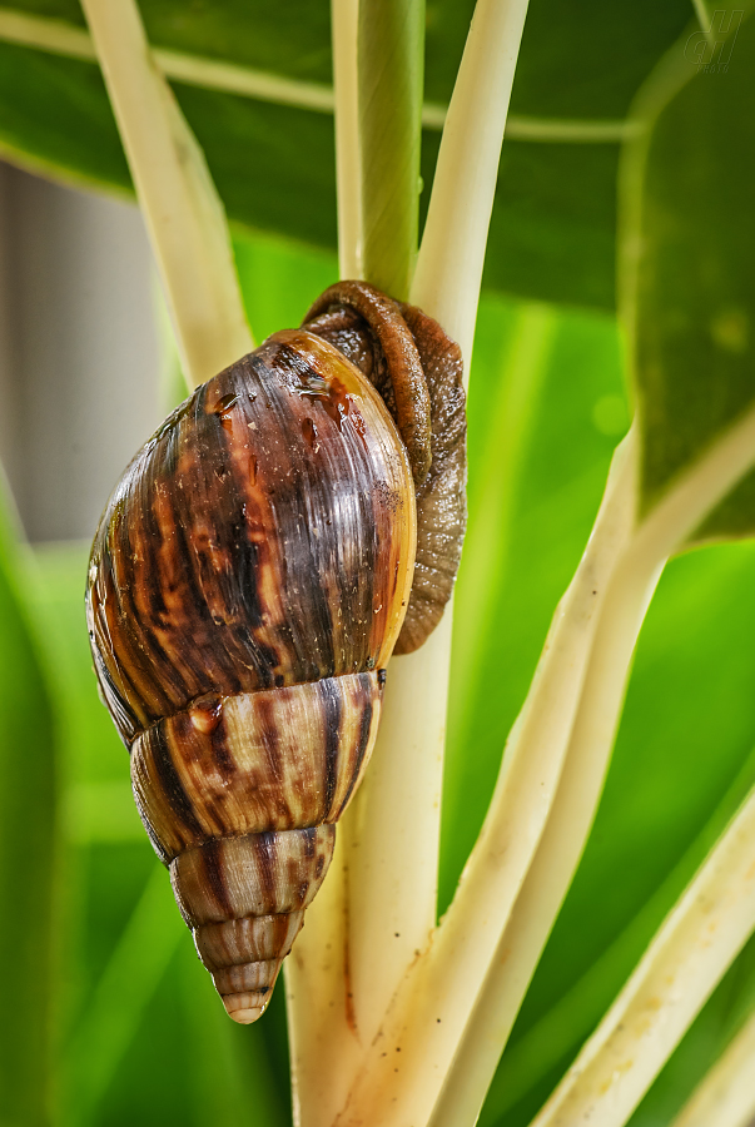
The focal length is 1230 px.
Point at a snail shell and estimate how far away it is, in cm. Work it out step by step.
Pixel: (277, 607)
Endpoints: (227, 1008), (352, 282)
Size in the image = sqrt((352 - 227)^2 + (1008 - 282)^2) = 737 px
True size: about 8.3 cm
Depth = focal length * true size / size in the image = 1230 * 8.3 / 737 = 13.9 cm
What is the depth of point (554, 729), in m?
0.15
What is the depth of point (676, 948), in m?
0.15
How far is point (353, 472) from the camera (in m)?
0.14
